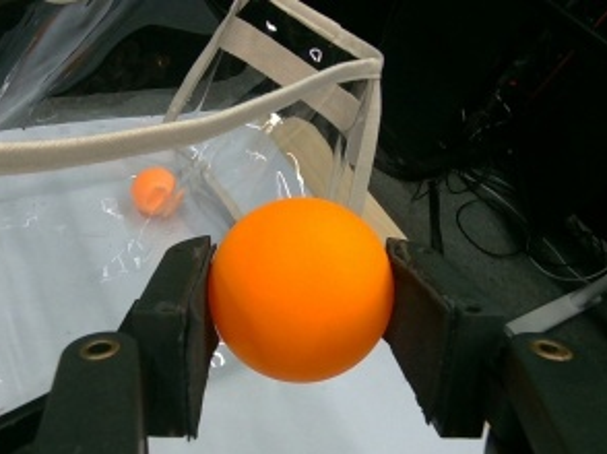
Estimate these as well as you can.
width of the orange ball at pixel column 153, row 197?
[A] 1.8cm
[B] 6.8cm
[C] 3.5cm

C

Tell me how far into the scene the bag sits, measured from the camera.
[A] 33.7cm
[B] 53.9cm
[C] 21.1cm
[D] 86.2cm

A

